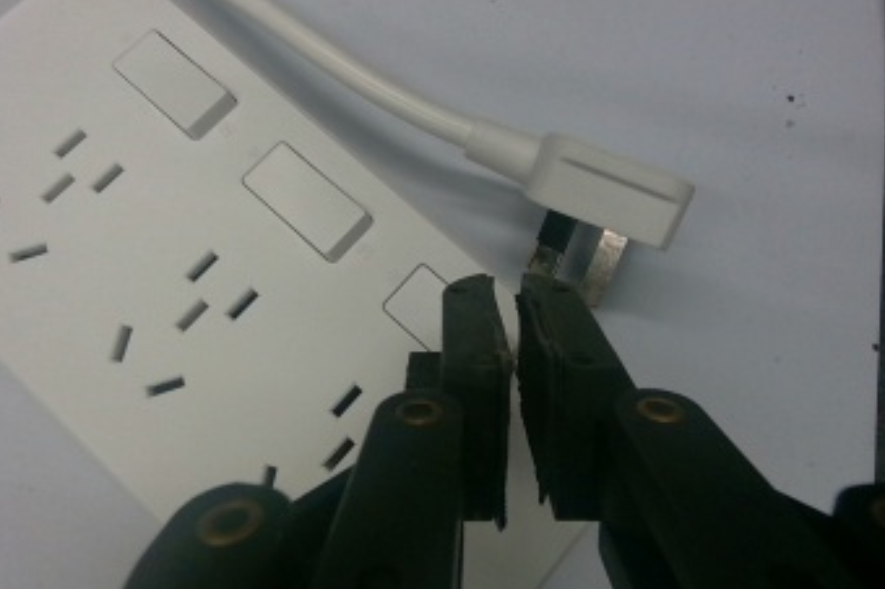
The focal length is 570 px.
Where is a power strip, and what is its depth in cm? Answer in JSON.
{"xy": [149, 222], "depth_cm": 12.7}
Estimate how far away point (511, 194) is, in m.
0.156
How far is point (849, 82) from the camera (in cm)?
17.1
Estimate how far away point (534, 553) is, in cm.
11.6
